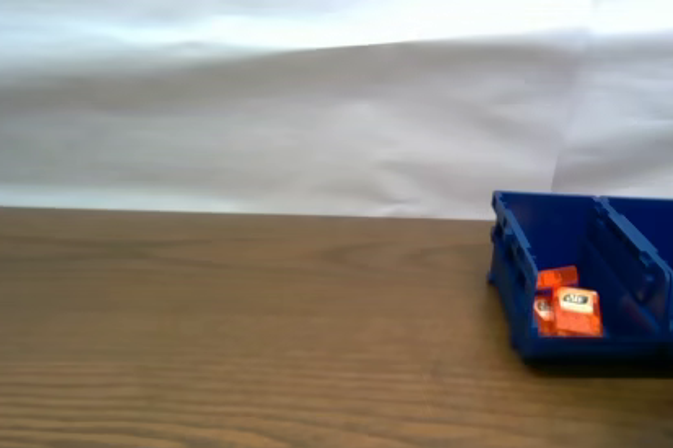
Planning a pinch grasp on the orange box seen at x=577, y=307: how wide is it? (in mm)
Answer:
About 35 mm
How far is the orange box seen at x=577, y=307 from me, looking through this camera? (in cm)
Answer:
About 41 cm
